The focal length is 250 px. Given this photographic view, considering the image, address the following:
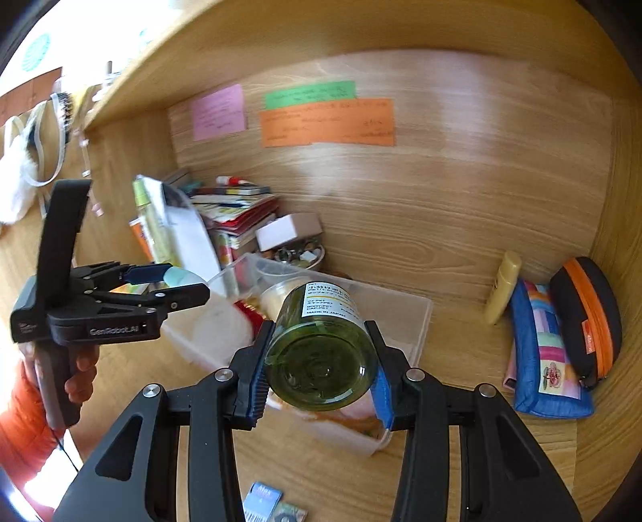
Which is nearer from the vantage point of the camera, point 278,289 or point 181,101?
point 278,289

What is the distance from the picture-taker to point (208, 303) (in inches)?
11.15

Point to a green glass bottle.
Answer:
[321, 361]

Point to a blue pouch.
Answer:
[542, 353]

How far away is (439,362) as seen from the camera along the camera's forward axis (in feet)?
0.815

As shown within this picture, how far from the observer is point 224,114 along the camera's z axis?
13.91 inches

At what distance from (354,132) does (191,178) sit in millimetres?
375

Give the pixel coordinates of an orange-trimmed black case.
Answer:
(586, 313)

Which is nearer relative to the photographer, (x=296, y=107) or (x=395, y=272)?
(x=296, y=107)

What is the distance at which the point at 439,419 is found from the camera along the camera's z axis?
0.171 feet

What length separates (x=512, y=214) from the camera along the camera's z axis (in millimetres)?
239

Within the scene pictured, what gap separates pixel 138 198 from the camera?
323 millimetres

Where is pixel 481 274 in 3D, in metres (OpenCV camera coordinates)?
(0.236, 0.013, 0.301)

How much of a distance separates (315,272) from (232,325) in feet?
0.376

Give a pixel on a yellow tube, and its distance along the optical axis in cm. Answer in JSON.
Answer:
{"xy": [502, 285], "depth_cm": 24.3}

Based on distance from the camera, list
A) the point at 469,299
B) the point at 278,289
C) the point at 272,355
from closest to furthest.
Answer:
1. the point at 272,355
2. the point at 278,289
3. the point at 469,299

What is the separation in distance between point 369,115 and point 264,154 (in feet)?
0.601

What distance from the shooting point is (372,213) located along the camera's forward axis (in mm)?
340

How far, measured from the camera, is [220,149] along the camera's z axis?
401 millimetres

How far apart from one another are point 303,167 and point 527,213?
1.064ft

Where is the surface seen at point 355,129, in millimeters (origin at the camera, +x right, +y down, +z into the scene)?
(50, -178, 285)
